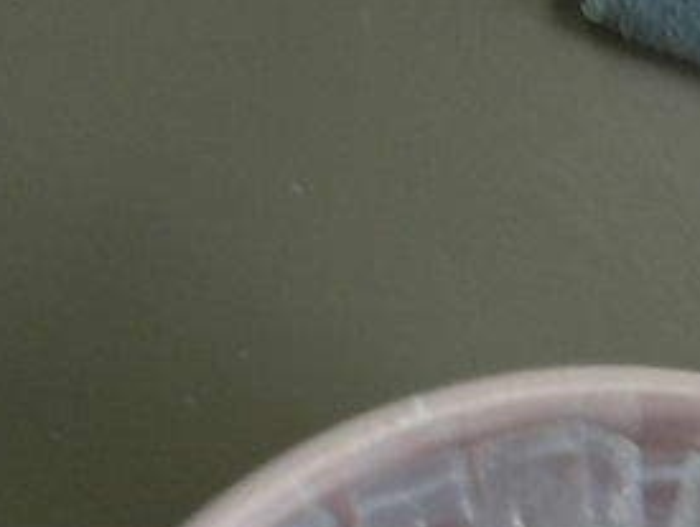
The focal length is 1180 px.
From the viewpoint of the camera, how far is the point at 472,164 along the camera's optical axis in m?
0.28

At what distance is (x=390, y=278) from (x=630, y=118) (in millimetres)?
72

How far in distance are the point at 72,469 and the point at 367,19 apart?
12.3 centimetres

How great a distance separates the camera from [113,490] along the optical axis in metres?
0.26

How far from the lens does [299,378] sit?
0.887 ft

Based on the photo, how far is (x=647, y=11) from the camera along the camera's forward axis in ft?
0.90

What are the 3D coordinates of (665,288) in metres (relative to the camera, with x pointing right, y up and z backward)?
(0.077, -0.006, -0.280)

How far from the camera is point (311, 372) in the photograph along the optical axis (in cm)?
27.0

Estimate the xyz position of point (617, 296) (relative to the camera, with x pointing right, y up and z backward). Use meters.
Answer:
(0.064, -0.008, -0.279)

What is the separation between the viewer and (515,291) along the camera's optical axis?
27.7 centimetres

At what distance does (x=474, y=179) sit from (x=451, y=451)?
10.9cm

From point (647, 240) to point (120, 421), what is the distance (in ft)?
0.42

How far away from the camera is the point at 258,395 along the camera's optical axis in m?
0.27

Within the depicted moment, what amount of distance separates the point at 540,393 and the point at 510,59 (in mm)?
125

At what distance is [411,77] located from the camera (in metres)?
0.28

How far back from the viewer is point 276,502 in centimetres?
17.1

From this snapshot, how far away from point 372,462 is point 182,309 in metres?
0.10

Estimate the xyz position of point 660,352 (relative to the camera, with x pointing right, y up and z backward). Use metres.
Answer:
(0.075, -0.021, -0.278)
